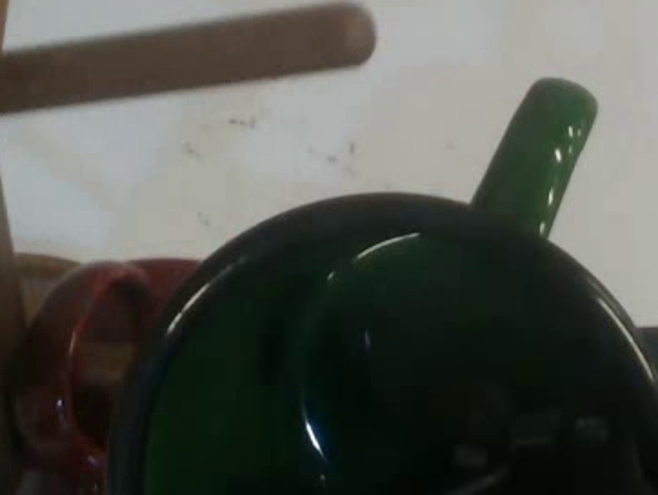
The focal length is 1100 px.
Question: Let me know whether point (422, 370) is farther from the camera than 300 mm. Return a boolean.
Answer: false

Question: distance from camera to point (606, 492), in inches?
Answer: 4.6 in

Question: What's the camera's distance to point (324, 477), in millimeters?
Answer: 212 mm

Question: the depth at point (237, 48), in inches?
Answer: 6.0 in

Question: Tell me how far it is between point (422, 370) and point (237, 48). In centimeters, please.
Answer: 8.3 cm

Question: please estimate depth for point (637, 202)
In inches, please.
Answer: 18.9 in

